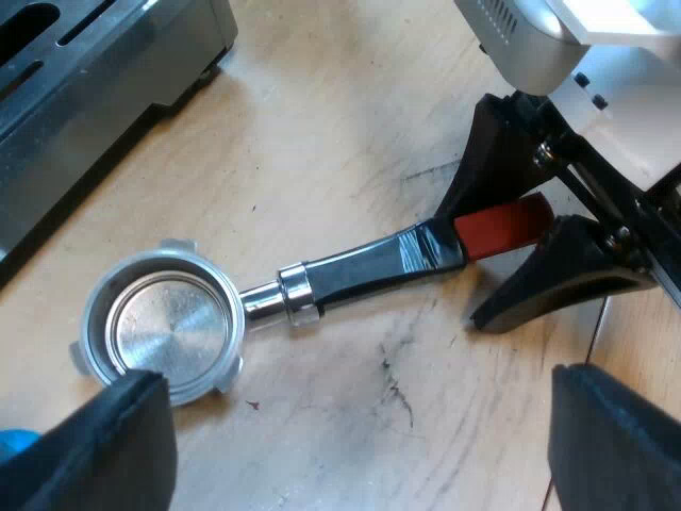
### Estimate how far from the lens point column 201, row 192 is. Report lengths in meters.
0.328 m

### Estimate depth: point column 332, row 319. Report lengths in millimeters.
295 mm

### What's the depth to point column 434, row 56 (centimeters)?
40.2 cm

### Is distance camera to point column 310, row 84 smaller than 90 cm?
yes

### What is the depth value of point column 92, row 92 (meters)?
0.288 m

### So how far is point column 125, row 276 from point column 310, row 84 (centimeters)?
17.4 cm

